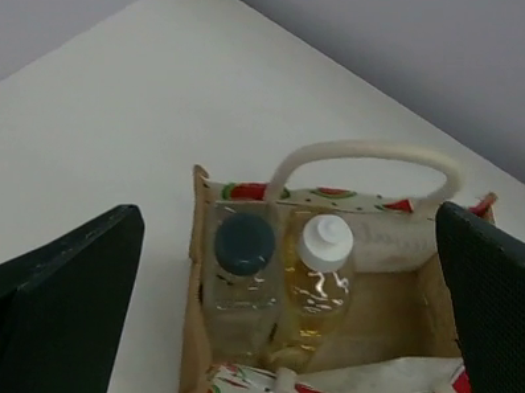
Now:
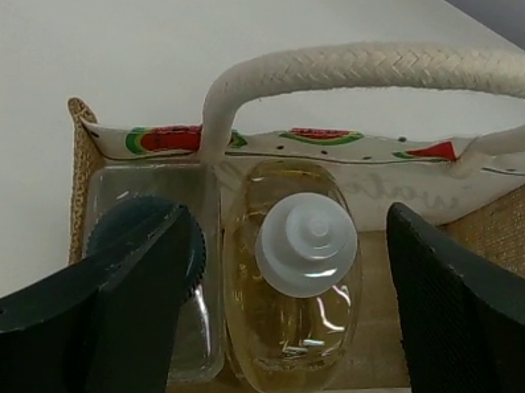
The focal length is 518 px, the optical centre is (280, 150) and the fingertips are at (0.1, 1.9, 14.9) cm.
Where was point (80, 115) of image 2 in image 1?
[200, 174]
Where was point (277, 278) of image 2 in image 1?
[310, 257]
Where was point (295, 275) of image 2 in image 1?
[323, 255]
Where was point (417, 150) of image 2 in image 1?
[388, 204]
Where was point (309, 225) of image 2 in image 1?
[330, 226]
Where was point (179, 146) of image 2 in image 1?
[251, 196]
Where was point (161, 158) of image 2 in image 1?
[242, 201]
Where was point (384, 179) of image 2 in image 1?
[370, 226]
